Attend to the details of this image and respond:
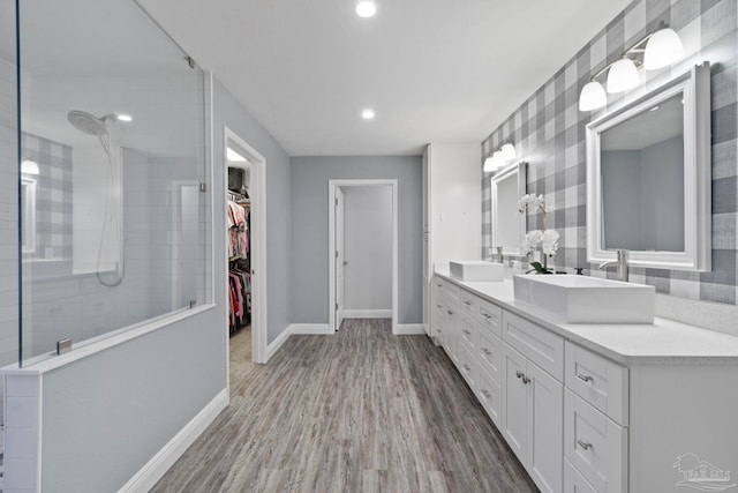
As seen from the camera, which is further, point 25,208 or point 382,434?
point 382,434

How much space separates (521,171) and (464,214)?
48.8 inches

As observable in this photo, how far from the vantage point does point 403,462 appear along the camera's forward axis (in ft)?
6.31

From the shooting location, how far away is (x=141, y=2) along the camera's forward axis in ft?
5.60

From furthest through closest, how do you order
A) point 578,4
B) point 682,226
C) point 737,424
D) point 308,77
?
1. point 308,77
2. point 578,4
3. point 682,226
4. point 737,424

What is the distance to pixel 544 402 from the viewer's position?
1.50 meters

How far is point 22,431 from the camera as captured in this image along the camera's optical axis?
45.9 inches

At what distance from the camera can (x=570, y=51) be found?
85.2 inches

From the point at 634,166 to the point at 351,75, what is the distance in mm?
1846

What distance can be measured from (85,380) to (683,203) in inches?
101

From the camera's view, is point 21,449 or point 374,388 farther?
point 374,388

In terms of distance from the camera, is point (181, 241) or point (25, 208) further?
point (181, 241)

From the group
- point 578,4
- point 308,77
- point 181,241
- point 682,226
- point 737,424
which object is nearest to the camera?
point 737,424

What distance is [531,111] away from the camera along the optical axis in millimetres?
2857

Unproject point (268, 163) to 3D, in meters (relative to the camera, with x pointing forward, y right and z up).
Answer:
(3.71, -1.09, 0.90)

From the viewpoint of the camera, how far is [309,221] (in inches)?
187

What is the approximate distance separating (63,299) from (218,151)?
1.50 meters

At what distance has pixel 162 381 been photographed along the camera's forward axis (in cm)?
187

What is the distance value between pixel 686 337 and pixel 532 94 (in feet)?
7.40

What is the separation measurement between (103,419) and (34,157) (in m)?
1.08

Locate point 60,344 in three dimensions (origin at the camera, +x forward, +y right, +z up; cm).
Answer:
(130, -118, -37)

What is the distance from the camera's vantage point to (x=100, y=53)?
1.54 metres

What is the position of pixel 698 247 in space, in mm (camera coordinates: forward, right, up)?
(1349, 1297, -5)
